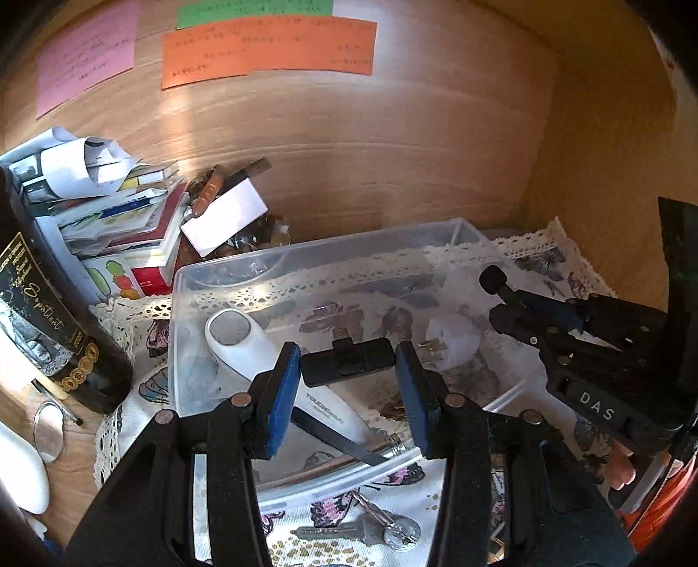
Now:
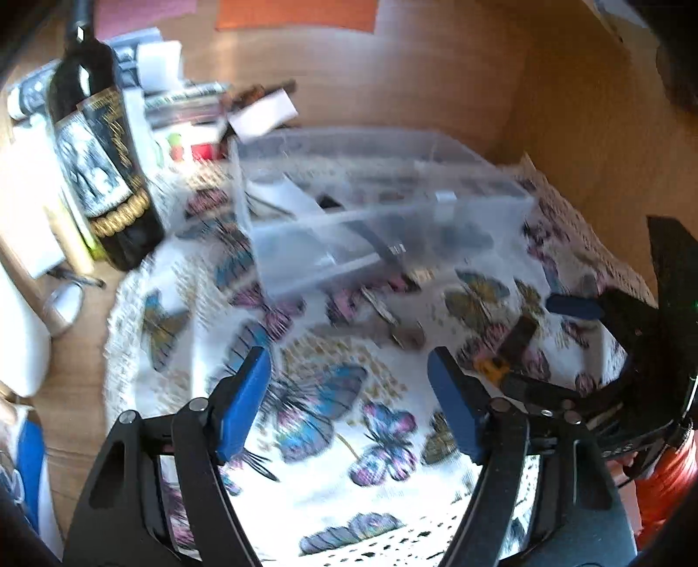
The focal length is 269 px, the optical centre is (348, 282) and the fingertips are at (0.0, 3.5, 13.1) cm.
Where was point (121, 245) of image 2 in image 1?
[85, 393]
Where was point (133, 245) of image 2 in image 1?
[96, 392]
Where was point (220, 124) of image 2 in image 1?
[167, 238]
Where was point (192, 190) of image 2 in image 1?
[151, 320]
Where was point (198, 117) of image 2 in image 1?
[133, 240]
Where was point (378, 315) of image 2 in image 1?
[368, 516]
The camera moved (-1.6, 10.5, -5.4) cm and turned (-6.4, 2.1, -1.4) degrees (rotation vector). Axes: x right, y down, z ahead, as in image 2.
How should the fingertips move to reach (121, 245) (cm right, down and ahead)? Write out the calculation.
In image 1: (85, 393)
Lens distortion: too large to triangulate
Estimated depth ≈ 17.0 cm
Right of the camera ≈ -19.8 cm
Down from the camera ≈ -3.2 cm
From the fingertips = (right, down, depth) - fingertips = (-19.8, -3.2, 17.0) - (0.0, 3.5, 13.1) = (-19.8, -6.7, 3.9) cm
Between the fingers? no
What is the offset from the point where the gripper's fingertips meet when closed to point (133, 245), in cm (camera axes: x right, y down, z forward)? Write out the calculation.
In image 1: (96, 392)
Lens distortion: too large to triangulate
Estimated depth ≈ 17.9 cm
Right of the camera ≈ -19.1 cm
Down from the camera ≈ -3.3 cm
From the fingertips = (right, down, depth) - fingertips = (-19.1, -3.3, 17.9) - (0.0, 3.5, 13.1) = (-19.1, -6.8, 4.8) cm
Between the fingers? no
